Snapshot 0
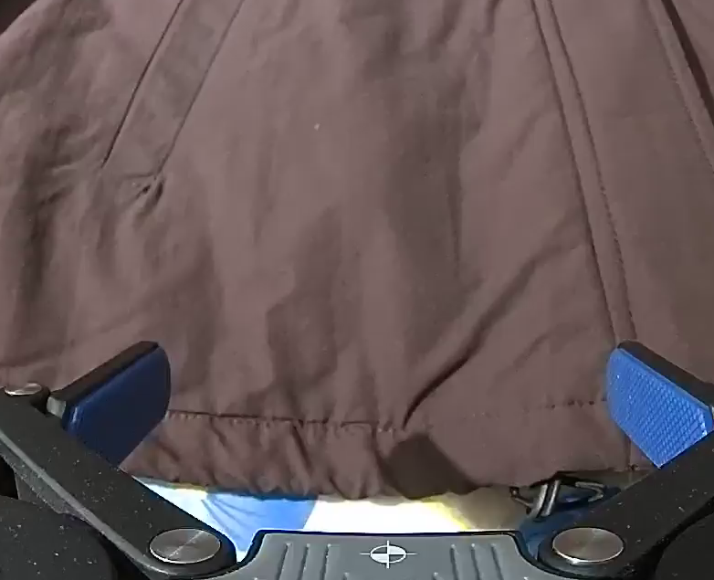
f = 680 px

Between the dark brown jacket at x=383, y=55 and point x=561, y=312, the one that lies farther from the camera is the dark brown jacket at x=383, y=55.
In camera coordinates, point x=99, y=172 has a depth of twenty-three centimetres.
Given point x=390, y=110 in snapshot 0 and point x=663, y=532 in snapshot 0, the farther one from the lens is point x=390, y=110 in snapshot 0.
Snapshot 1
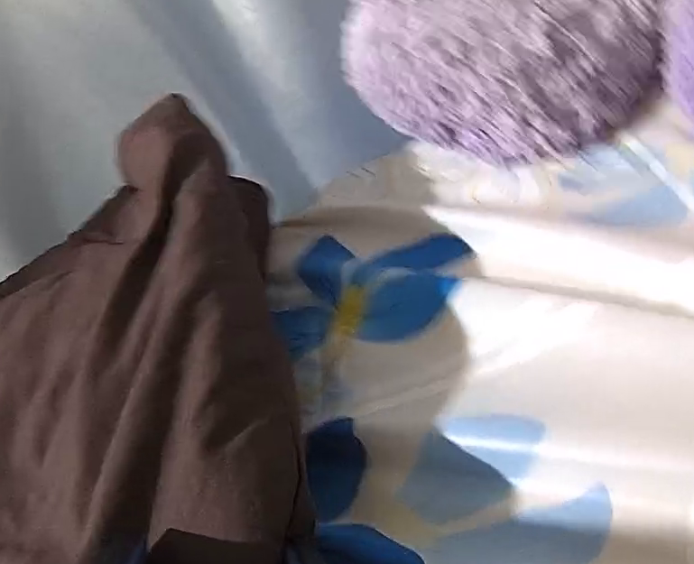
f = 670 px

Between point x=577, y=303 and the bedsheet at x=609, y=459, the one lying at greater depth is point x=577, y=303.
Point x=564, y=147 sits twenty-five centimetres from the camera.
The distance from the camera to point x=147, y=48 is thirty-nine centimetres.
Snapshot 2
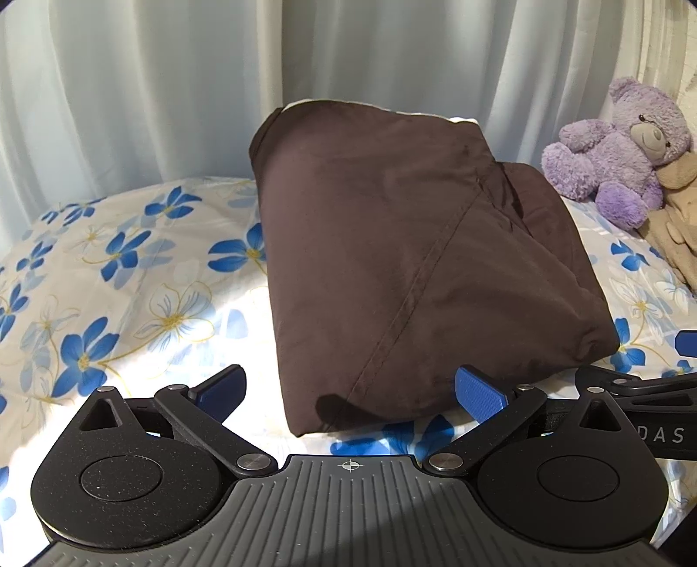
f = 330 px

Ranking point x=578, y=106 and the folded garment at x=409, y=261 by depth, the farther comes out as point x=578, y=106.
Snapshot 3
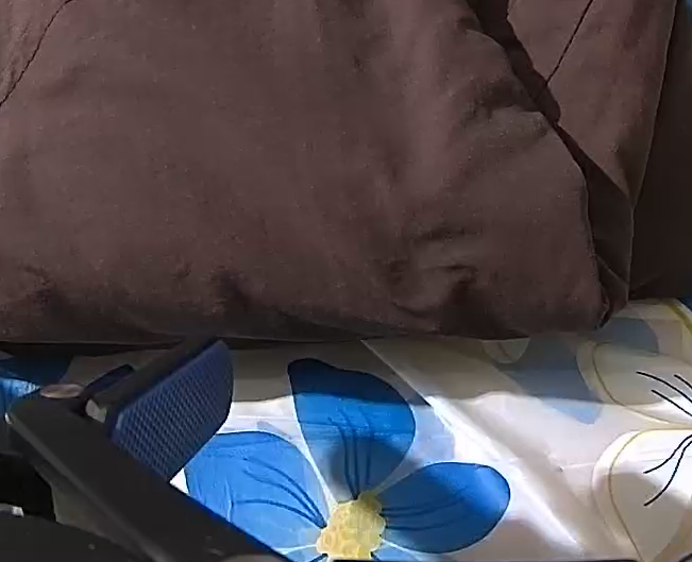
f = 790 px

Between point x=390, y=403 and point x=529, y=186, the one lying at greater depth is point x=390, y=403.
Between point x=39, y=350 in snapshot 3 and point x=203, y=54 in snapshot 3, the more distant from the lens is point x=39, y=350 in snapshot 3.
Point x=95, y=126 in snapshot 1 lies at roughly forty-one centimetres from the camera.
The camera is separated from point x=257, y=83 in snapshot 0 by twenty-five centimetres.
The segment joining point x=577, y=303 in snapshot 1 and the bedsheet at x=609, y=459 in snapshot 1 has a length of six centimetres.
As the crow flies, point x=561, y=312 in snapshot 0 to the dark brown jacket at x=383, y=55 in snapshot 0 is twelve centimetres.
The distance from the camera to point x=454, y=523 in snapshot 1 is fifteen centimetres.
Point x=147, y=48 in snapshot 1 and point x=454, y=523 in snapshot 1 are thirty-five centimetres apart.
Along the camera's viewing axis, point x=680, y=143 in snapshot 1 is twenty-two centimetres out.
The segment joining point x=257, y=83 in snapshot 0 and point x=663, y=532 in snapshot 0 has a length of twenty-three centimetres.
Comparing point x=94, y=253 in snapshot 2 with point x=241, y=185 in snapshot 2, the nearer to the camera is point x=94, y=253 in snapshot 2.
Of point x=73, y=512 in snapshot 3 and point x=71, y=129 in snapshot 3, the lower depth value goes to point x=73, y=512 in snapshot 3.
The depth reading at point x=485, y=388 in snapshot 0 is nineteen centimetres.
